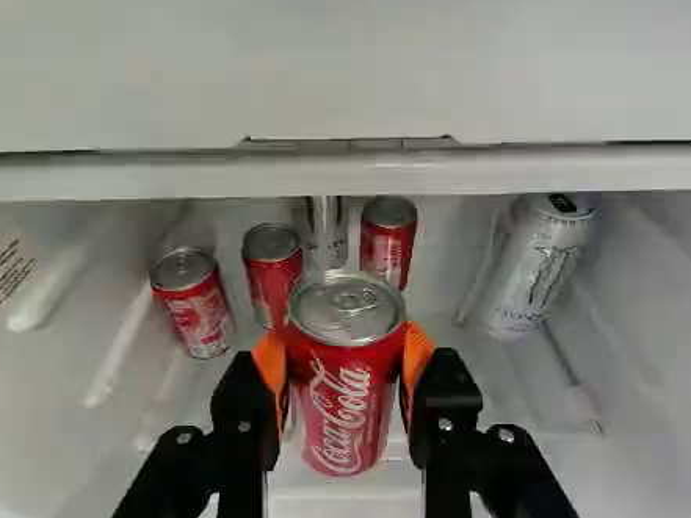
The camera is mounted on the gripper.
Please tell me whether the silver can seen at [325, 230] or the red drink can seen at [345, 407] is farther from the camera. The silver can.
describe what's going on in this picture a black gripper with orange tips is holding a red coca-cola can inside what looks like a white fridge. a few more red cans stand behind it, along with a silvery can at the back. a white can with a dark claw-like logo is off to the right.
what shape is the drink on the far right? it's a tall cylinder.
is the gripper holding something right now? yes, it is
